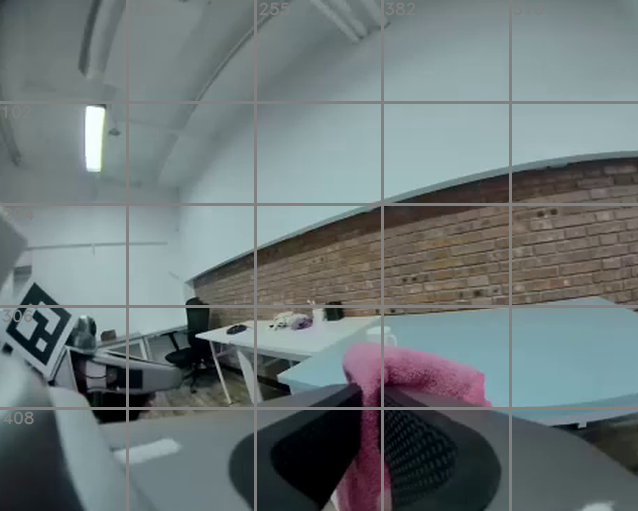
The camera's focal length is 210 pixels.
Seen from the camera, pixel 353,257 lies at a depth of 131cm.
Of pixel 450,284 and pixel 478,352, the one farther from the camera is pixel 450,284.
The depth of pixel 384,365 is 9cm.
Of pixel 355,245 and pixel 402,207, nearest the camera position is pixel 402,207.
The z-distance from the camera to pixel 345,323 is 119cm.
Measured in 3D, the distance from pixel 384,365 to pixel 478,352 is 55cm.
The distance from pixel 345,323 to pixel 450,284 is 63cm.
